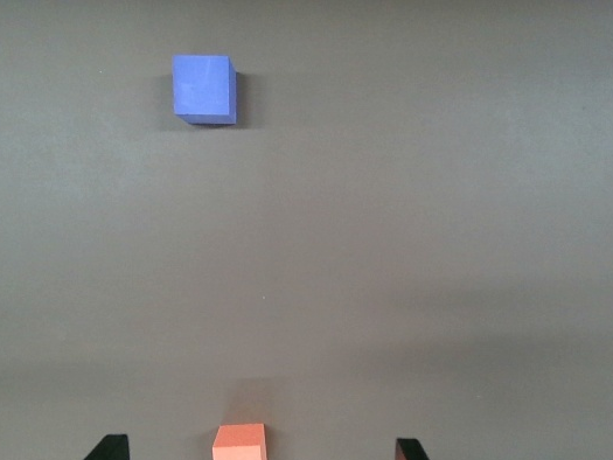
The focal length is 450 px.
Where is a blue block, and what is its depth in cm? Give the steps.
Pixel: (203, 76)
Edge pixels: (204, 55), (204, 124)
Apparent span = 124 − 55 = 69 px
Real span ≈ 7.0 cm
Depth = focal length × real span / apparent span = 450 × 7.0 / 69 = 45.7 cm
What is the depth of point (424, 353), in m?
0.593
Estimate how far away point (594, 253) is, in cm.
57.1
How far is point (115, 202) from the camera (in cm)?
55.6
